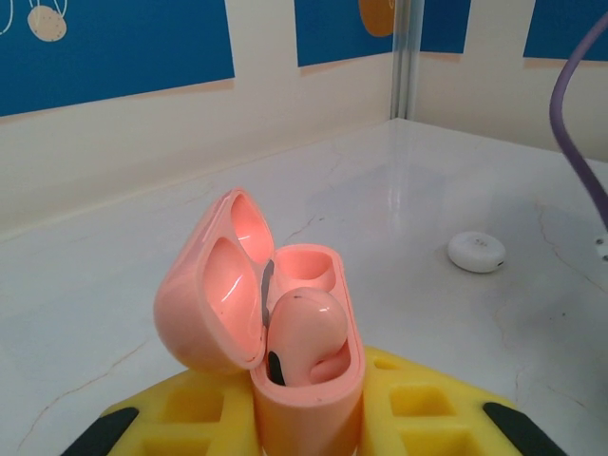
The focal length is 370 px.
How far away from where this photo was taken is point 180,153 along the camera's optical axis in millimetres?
569

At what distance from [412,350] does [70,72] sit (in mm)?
486

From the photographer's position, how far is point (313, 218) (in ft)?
1.446

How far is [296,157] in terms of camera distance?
622mm

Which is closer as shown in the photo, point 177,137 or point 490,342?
point 490,342

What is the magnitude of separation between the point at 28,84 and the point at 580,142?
2.572 ft

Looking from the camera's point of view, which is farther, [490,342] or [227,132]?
[227,132]

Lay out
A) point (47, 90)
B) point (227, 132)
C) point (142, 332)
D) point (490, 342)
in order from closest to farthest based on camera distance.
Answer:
point (490, 342)
point (142, 332)
point (47, 90)
point (227, 132)

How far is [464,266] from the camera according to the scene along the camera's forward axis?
336 mm

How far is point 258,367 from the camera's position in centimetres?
7.0

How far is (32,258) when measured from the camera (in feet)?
1.295

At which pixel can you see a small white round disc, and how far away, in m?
[477, 251], 0.332 m

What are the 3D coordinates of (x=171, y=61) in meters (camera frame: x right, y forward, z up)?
(-0.185, 0.514, 0.228)

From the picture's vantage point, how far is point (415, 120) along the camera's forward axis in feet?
2.732

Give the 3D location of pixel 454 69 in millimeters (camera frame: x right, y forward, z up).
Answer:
(293, 726, 305)

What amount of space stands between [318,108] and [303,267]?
2.120 feet

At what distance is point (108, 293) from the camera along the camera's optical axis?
0.338 metres

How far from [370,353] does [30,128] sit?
20.30 inches

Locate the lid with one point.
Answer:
(214, 304)
